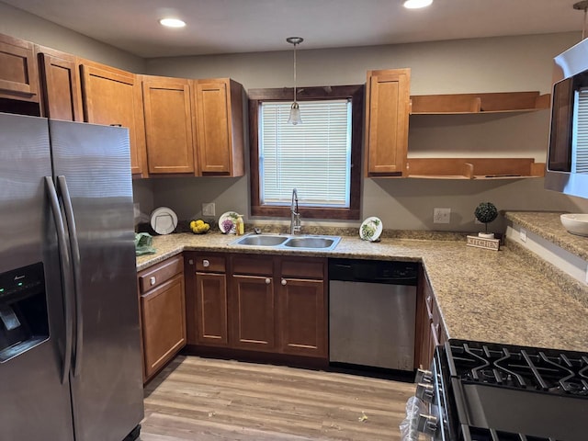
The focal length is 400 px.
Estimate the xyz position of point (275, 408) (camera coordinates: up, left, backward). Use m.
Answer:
(-1.16, 0.12, -2.46)

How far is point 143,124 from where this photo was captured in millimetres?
2973

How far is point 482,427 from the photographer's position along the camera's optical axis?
33.9 inches

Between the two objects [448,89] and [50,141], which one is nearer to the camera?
[50,141]

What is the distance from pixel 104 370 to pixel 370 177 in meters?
2.10

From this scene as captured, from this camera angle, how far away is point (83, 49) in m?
2.72

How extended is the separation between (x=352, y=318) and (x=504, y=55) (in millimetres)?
2146

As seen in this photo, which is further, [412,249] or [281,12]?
[412,249]

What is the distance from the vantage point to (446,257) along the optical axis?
2537mm

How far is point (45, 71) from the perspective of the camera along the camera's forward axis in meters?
2.11

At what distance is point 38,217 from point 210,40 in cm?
190

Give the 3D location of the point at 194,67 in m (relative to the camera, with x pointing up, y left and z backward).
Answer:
(1.28, 0.84, -3.32)

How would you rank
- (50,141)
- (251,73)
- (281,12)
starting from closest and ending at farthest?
(50,141)
(281,12)
(251,73)

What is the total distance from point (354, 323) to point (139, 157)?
1969 mm

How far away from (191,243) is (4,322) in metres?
1.62

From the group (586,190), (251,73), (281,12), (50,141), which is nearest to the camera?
(586,190)

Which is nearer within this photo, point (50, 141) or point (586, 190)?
point (586, 190)

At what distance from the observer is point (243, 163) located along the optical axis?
336 cm

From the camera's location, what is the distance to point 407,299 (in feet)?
8.67

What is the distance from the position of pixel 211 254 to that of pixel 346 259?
0.99 m

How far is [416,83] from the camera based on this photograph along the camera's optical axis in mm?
2969

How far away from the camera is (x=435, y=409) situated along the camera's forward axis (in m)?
1.13

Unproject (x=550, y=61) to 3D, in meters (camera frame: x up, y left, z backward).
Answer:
(1.11, -1.78, -2.75)
